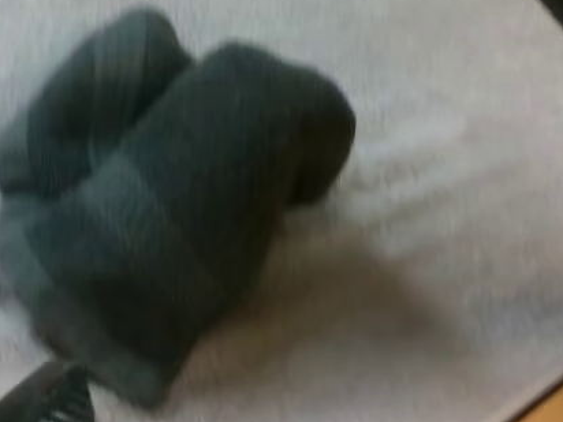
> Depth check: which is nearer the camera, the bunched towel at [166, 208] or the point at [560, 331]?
I'd say the bunched towel at [166, 208].
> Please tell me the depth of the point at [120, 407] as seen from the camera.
Roughly 0.369 meters.
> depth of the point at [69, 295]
Estimated at 0.358 meters.
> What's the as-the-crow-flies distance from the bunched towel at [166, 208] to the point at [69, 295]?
The distance is about 0.057 meters.
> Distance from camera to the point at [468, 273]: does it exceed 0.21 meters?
yes
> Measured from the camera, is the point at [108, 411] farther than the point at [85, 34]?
no
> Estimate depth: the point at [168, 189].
The depth is 0.350 meters.
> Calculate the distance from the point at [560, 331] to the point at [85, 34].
I'd say 0.337 meters.
